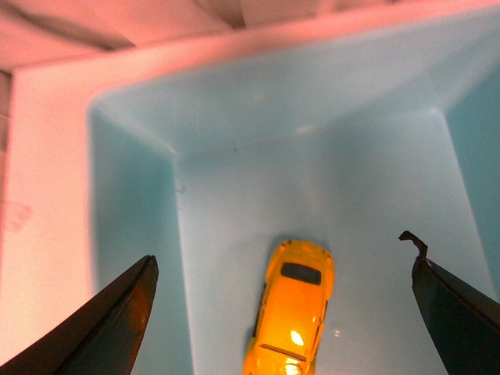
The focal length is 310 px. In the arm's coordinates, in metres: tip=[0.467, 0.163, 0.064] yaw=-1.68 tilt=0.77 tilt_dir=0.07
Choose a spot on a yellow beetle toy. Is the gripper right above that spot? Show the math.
Yellow beetle toy: pixel (291, 308)
Spot straight below the gripper: (288, 262)
Error right in the picture: about 0.001 m
Error up in the picture: about -0.029 m
Picture right, in the arm's axes = (cos(yaw), sin(yaw)) = (cos(-1.68), sin(-1.68)) = (-0.109, -0.994)
Picture up, in the arm's axes = (-sin(yaw), cos(yaw)) = (0.994, -0.109)
Move = error right * picture right + error up * picture up = 0.001 * (-0.109, -0.994) + (-0.029) * (0.994, -0.109) = (-0.029, 0.002) m
New position = tip + move = (0.467, 0.163) + (-0.029, 0.002) = (0.438, 0.165) m
Distance to move = sqrt((-0.029)^2 + 0.002^2) = 0.029 m
Lined up (within 0.02 m)? 0.029 >= 0.02, so no
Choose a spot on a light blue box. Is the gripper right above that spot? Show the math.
Light blue box: pixel (312, 133)
Spot straight below the gripper: (288, 262)
Error right in the picture: about 0.019 m
Error up in the picture: about 0.101 m
Picture right, in the arm's axes = (cos(yaw), sin(yaw)) = (cos(-1.68), sin(-1.68)) = (-0.109, -0.994)
Picture up, in the arm's axes = (-sin(yaw), cos(yaw)) = (0.994, -0.109)
Move = error right * picture right + error up * picture up = 0.019 * (-0.109, -0.994) + 0.101 * (0.994, -0.109) = (0.098, -0.030) m
New position = tip + move = (0.467, 0.163) + (0.098, -0.030) = (0.565, 0.133) m
Distance to move = sqrt(0.098^2 + (-0.030)^2) = 0.102 m
Lined up (within 0.02 m)? 0.102 >= 0.02, so no
